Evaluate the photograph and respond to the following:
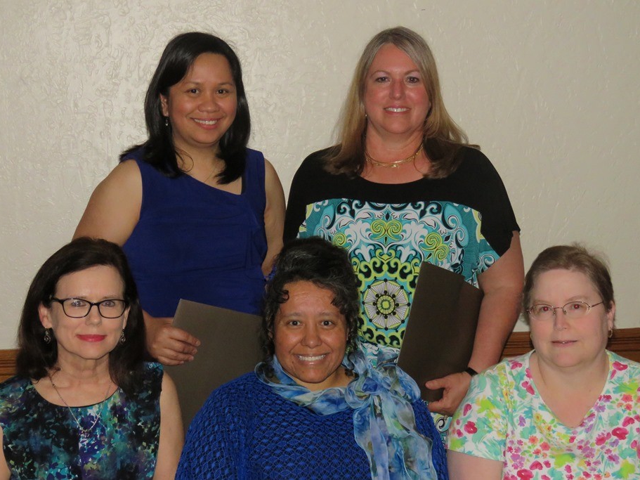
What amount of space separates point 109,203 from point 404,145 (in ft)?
2.83

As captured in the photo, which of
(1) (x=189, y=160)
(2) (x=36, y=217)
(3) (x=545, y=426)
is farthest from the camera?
(2) (x=36, y=217)

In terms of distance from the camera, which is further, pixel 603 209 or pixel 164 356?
pixel 603 209

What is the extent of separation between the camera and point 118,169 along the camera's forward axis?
2456 millimetres

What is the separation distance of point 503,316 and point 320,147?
1.07 m

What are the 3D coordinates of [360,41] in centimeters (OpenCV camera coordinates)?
(14, -72, 310)

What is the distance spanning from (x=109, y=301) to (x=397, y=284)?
771 millimetres

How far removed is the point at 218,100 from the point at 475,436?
117 cm

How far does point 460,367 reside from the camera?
2.46 metres

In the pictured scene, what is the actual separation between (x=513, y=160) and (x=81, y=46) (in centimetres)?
164

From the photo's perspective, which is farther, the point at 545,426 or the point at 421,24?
the point at 421,24

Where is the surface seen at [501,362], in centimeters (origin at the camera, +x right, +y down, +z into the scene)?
(47, 31, 220)

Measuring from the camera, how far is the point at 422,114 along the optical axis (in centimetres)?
246

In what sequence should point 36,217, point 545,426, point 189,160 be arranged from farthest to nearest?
point 36,217 > point 189,160 > point 545,426

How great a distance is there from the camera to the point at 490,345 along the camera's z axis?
244 cm

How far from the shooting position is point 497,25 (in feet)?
10.4

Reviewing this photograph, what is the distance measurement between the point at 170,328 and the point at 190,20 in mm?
1234

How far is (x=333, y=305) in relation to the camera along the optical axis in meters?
2.14

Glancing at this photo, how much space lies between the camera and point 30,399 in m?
2.15

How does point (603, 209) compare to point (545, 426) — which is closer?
point (545, 426)

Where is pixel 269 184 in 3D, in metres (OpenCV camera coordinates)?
(-0.16, -0.17, 2.70)

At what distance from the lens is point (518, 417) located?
2114 millimetres

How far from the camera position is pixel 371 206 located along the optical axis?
7.95 ft
